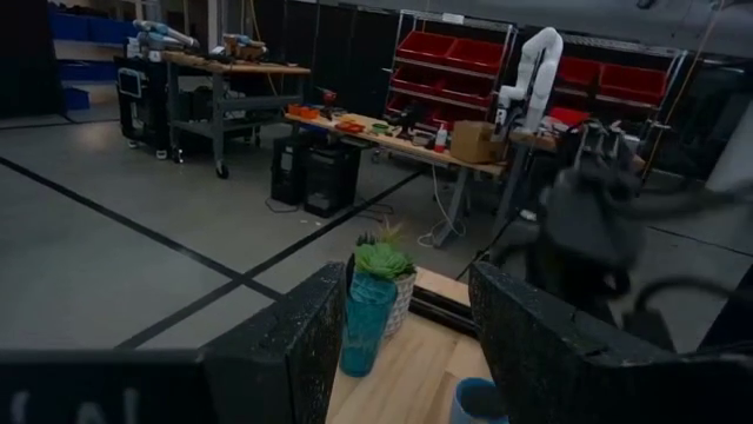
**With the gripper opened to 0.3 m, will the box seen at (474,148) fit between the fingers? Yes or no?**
No.

